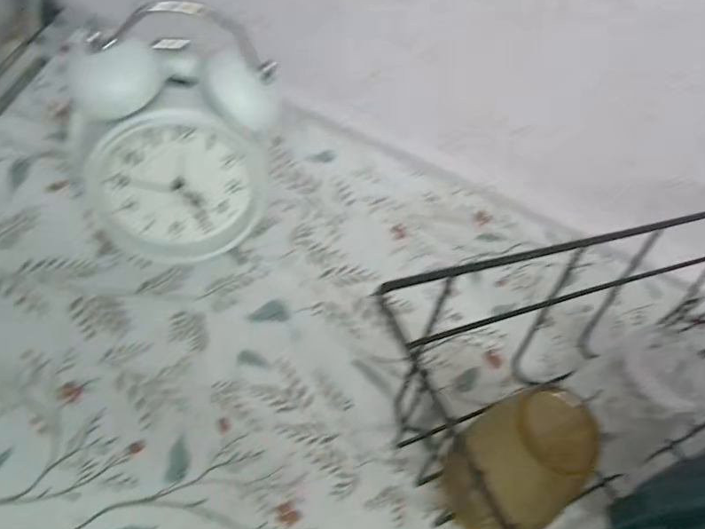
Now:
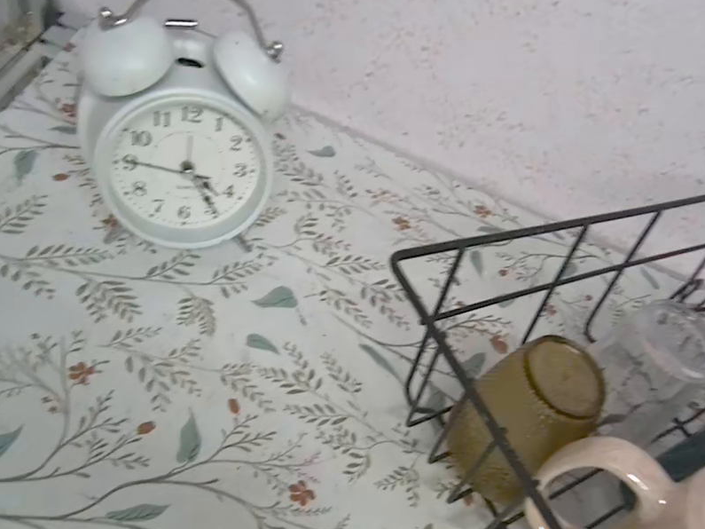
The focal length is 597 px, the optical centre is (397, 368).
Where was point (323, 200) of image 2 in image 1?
[318, 208]
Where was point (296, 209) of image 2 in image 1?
[291, 219]
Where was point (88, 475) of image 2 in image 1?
[76, 497]
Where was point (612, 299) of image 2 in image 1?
[611, 310]
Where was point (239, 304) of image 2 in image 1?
[230, 319]
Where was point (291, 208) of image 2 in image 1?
[286, 217]
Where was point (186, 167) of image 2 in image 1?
[178, 184]
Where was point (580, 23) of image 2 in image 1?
[585, 30]
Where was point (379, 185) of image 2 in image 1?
[377, 191]
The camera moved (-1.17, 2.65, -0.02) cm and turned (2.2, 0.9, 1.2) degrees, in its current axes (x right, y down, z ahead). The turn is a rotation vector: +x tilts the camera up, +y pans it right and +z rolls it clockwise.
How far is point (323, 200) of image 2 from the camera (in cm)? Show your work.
Match in image 1: (318, 208)
Lens distortion: small, but non-square pixels can throw off triangulation
Depth ≈ 46.9 cm
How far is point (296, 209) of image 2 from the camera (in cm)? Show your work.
Match in image 1: (291, 219)
Lens distortion: small, but non-square pixels can throw off triangulation
Depth ≈ 45.3 cm
